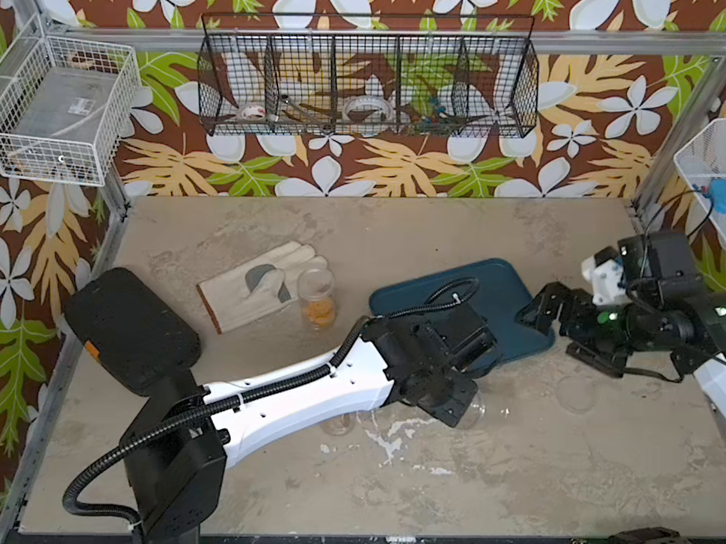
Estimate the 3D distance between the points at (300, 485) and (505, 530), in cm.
31.4
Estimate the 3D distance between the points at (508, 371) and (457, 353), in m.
0.405
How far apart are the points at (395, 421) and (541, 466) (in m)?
0.242
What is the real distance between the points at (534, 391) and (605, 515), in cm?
21.2
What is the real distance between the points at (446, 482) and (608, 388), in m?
0.346
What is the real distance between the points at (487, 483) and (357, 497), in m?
0.204
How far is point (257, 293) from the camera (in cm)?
106.5
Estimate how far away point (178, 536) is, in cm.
48.0
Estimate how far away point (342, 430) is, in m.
0.908
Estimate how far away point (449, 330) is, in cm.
61.9
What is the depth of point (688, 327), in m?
0.501
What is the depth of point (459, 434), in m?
0.902
